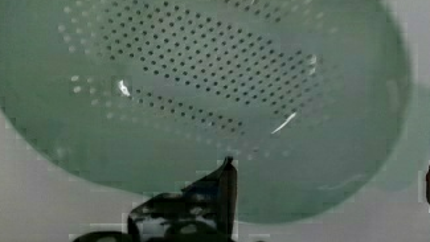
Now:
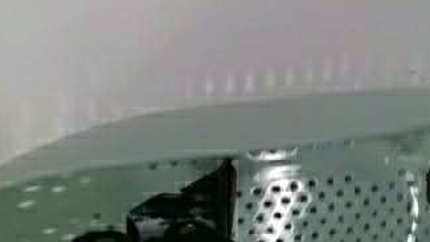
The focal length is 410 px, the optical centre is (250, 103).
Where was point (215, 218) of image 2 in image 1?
on the gripper
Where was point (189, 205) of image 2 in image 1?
on the gripper
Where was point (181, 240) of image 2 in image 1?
on the gripper
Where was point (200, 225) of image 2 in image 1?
on the gripper
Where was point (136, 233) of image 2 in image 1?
on the gripper
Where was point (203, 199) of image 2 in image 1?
on the gripper
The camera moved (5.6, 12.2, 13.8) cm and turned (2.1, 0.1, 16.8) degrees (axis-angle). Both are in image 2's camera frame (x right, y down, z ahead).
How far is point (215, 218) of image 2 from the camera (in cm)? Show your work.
Same point in image 1: it moves with the camera, so can't triangulate
Depth ≈ 11.6 cm
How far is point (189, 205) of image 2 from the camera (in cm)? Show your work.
Same point in image 1: it moves with the camera, so can't triangulate
Depth ≈ 11.8 cm
